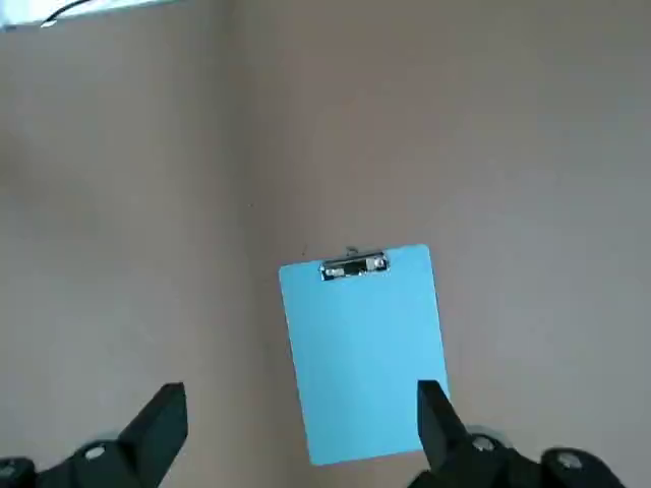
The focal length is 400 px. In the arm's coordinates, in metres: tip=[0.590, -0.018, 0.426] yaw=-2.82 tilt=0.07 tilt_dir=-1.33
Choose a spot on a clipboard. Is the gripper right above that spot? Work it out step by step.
Clipboard: pixel (360, 310)
Spot straight below the gripper: (320, 270)
Offset right in the picture ≈ 0.058 m
Offset up in the picture ≈ -0.060 m
Picture right, in the arm's axes = (cos(yaw), sin(yaw)) = (cos(-2.82), sin(-2.82)) = (-0.949, -0.316)
Picture up, in the arm's axes = (-sin(yaw), cos(yaw)) = (0.316, -0.949)
Move = offset right × picture right + offset up × picture up = 0.058 × (-0.949, -0.316) + (-0.060) × (0.316, -0.949) = (-0.074, 0.039) m
Goal = tip + move = (0.590, -0.018) + (-0.074, 0.039) = (0.516, 0.021) m
Length of the move = √((-0.074)² + 0.039²) = 0.084 m
Lined up (within 0.02 m)? 0.084 ≥ 0.02, so no
